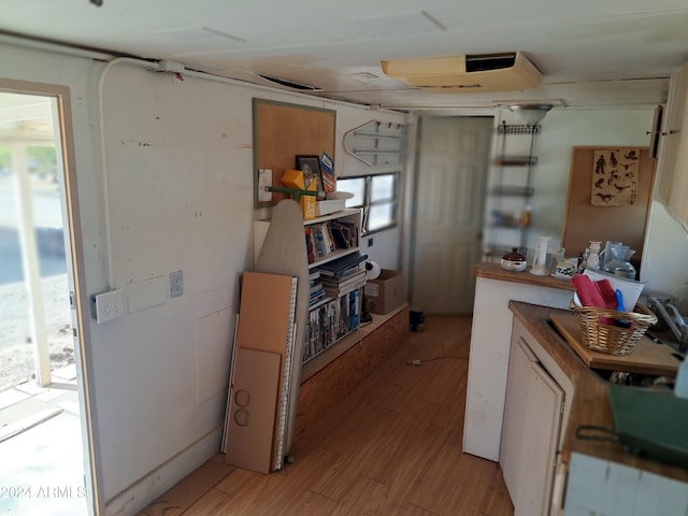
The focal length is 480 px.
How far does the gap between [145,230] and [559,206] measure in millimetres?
3589

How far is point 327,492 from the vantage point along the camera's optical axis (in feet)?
8.05

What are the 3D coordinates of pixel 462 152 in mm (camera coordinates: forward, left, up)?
(4801, -1185, 1056)

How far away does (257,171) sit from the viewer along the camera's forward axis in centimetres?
278

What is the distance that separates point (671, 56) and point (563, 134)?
8.31 feet

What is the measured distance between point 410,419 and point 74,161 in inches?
96.3

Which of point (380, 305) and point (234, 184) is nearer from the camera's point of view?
point (234, 184)

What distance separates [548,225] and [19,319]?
15.2ft

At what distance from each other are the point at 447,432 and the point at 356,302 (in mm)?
1161

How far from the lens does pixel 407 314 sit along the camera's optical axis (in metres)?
4.44

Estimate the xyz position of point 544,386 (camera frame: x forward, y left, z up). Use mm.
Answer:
(1957, -815, -522)

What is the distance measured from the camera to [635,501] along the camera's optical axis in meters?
1.19

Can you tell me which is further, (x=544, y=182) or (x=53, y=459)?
(x=544, y=182)

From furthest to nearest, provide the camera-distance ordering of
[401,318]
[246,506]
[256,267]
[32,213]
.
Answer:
[401,318]
[32,213]
[256,267]
[246,506]

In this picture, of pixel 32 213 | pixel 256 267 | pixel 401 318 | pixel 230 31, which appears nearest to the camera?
pixel 230 31

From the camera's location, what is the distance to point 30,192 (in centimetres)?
354

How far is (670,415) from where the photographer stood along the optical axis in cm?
119

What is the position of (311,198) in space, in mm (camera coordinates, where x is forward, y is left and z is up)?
(2963, 202, 367)

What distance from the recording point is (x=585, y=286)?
1820 millimetres

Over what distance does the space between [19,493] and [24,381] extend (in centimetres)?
129

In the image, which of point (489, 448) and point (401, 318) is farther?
point (401, 318)

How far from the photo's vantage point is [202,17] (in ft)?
4.41

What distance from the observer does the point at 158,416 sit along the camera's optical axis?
237 centimetres
